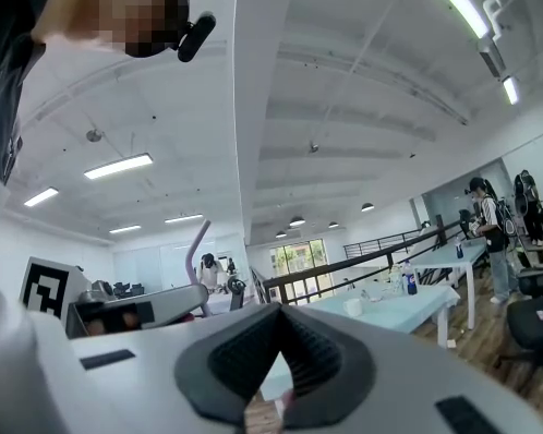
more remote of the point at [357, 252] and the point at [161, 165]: point at [357, 252]
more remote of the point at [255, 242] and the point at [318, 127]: point at [255, 242]
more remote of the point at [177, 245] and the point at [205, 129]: point at [177, 245]
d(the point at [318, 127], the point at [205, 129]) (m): 2.3
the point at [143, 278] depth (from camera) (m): 4.7
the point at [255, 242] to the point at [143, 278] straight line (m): 4.9
